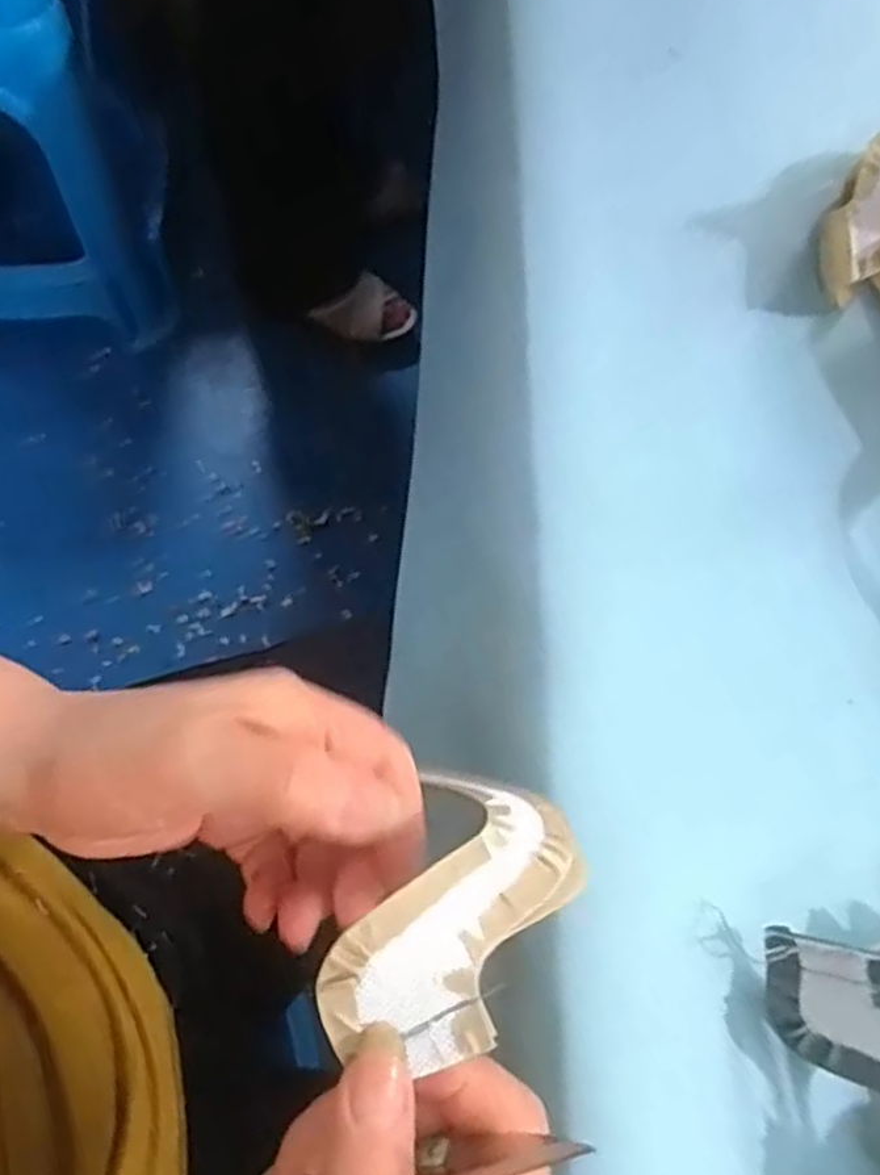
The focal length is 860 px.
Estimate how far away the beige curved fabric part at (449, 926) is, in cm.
21.9
